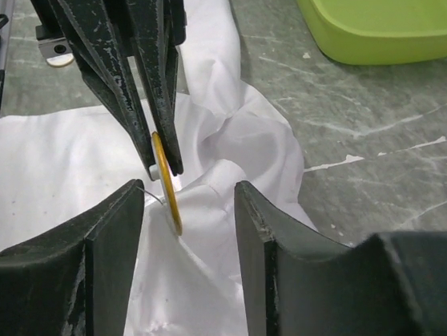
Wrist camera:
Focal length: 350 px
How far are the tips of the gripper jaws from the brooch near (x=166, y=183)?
1.6 cm
